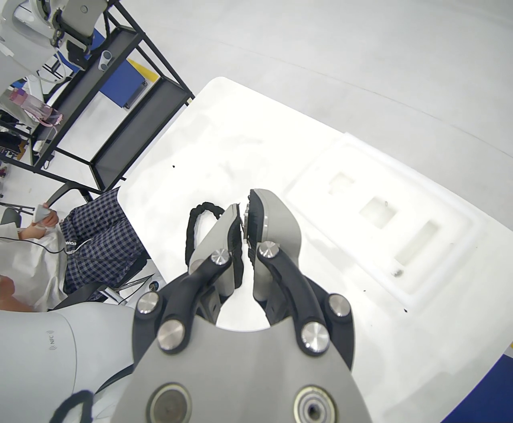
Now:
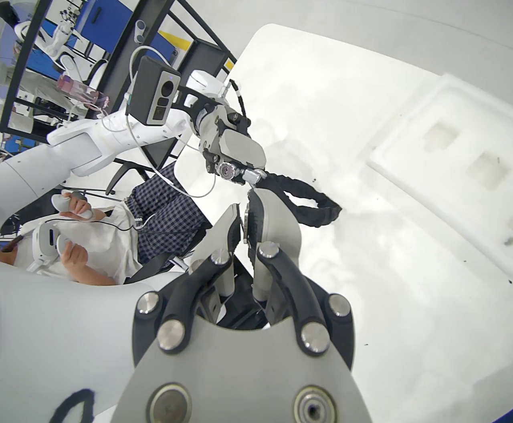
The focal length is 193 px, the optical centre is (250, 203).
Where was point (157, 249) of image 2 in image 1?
[87, 278]
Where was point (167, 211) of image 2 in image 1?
[105, 236]
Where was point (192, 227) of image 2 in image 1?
[131, 255]
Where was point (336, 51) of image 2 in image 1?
[270, 107]
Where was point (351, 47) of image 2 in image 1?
[282, 105]
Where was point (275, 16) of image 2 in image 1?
[240, 68]
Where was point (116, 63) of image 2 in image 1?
[75, 86]
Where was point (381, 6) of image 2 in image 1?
[325, 73]
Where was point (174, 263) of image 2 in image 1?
[107, 296]
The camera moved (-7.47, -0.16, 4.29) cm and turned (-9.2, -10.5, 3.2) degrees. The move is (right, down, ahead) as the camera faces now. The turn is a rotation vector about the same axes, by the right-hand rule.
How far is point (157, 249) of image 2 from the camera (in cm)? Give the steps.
Match in image 1: (87, 278)
Lens distortion: too large to triangulate
Estimated depth ~ 80.9 cm
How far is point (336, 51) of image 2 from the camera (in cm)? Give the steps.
Match in image 1: (270, 107)
Lens distortion: too large to triangulate
Estimated depth ~ 44.8 cm
